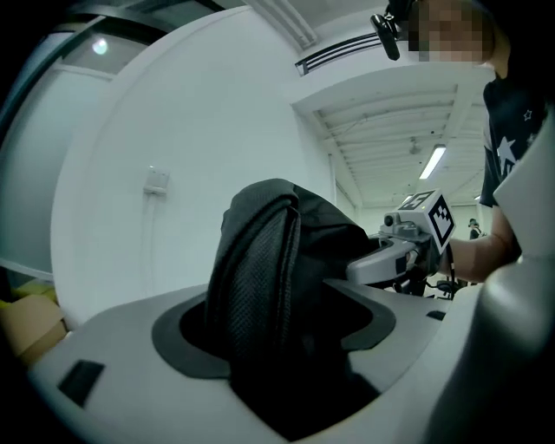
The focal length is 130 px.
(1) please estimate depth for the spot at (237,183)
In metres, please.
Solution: 0.649
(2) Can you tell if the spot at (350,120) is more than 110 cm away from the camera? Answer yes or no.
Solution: Yes.
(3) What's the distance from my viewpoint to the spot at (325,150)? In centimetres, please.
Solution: 185.9
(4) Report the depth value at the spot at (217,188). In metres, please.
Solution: 0.565
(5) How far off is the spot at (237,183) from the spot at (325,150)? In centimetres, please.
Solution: 179.9
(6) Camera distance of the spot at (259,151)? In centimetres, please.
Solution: 77.2
